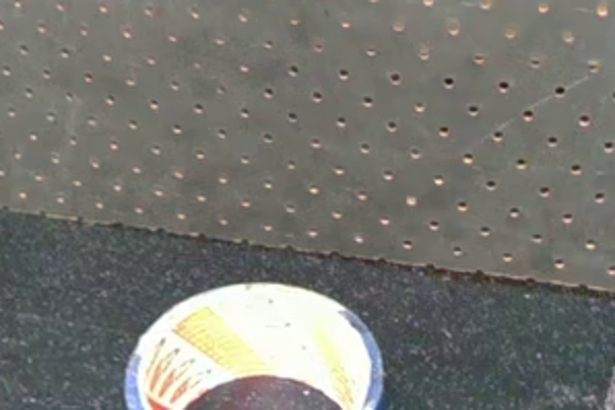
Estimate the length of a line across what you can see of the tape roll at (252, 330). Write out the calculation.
Physical size: about 8.5 cm
Edges: (126, 398), (380, 398)
Apparent size = 380 - 126 = 254 px
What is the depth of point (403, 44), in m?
0.329
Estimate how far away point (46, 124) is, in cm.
39.1
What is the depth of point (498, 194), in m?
0.343
